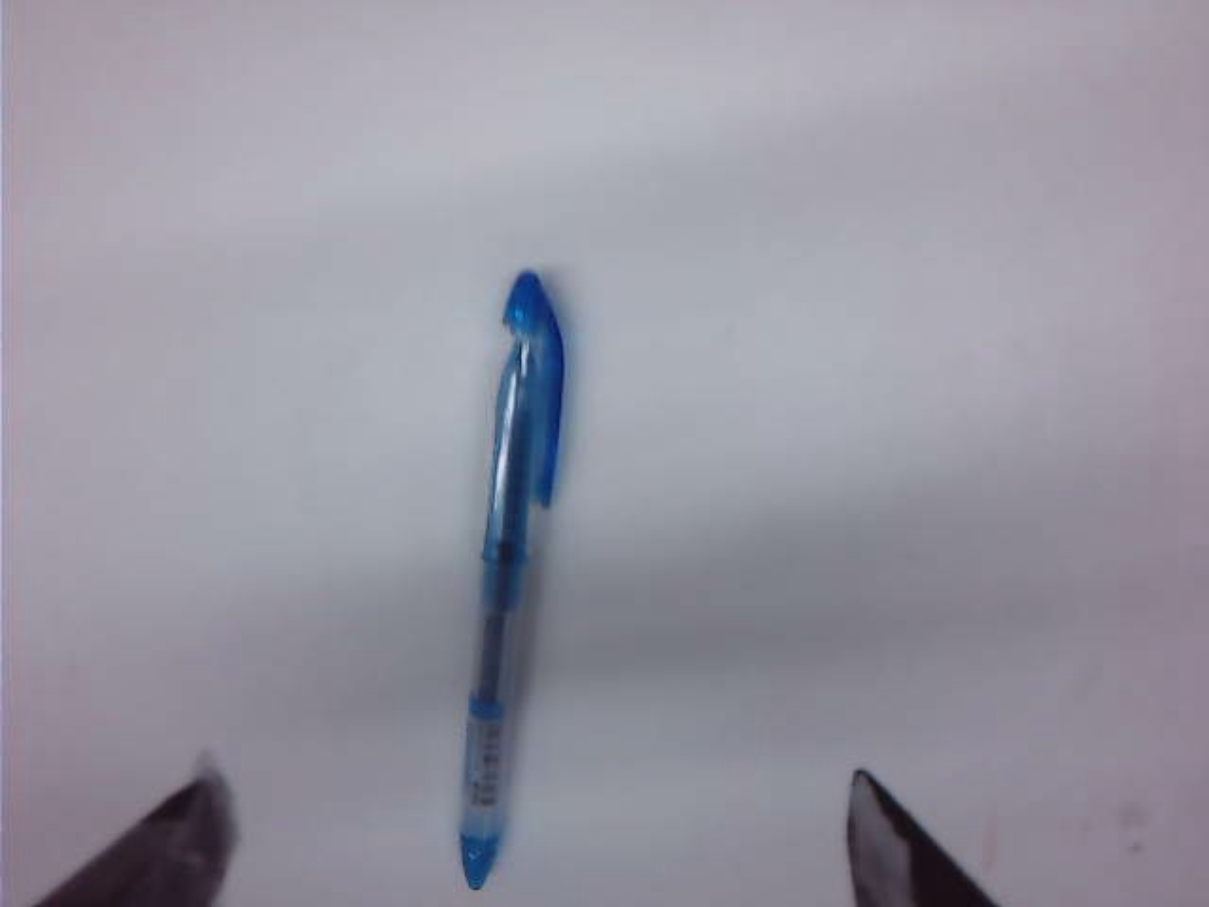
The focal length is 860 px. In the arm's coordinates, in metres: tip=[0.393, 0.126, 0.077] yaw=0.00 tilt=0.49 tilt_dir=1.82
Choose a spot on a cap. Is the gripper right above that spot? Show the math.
Cap: pixel (531, 388)
Spot straight below the gripper: (646, 567)
Gap right in the picture ≈ -0.027 m
Gap up in the picture ≈ 0.043 m
Picture right, in the arm's axes = (cos(yaw), sin(yaw)) = (cos(0.00), sin(0.00)) = (1.000, 0.000)
Picture up, in the arm's axes = (-sin(yaw), cos(yaw)) = (0.000, 1.000)
Move = gap right × picture right + gap up × picture up = -0.027 × (1.000, 0.000) + 0.043 × (0.000, 1.000) = (-0.027, 0.043) m
New position = tip + move = (0.393, 0.126) + (-0.027, 0.043) = (0.366, 0.169) m
Length of the move = √((-0.027)² + 0.043²) = 0.051 m
Lined up (within 0.02 m)? 0.051 ≥ 0.02, so no
